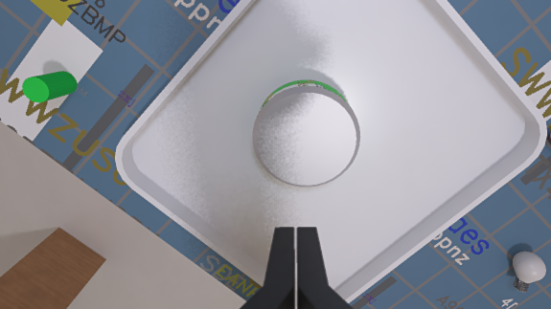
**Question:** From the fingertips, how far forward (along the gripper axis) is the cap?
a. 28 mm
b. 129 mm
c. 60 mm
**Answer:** b

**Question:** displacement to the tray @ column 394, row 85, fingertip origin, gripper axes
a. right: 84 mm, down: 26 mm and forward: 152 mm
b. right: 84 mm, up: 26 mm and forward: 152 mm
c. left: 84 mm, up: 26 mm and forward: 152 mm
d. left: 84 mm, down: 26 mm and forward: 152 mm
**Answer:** b

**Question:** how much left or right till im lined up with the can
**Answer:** Right: 8 mm.

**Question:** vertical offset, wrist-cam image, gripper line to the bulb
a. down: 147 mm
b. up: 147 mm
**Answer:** a

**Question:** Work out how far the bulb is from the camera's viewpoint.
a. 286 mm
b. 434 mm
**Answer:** a

